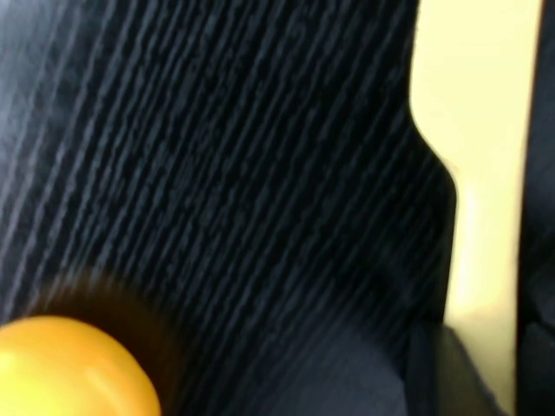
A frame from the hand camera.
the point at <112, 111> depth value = 11.4 cm
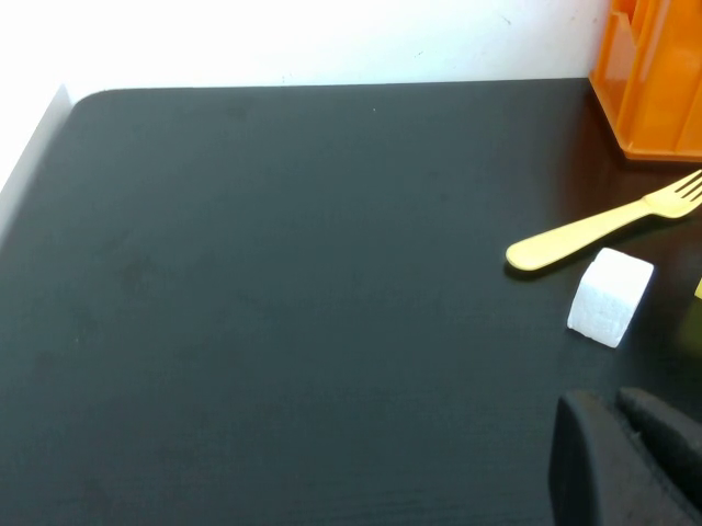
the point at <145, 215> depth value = 50.8 cm
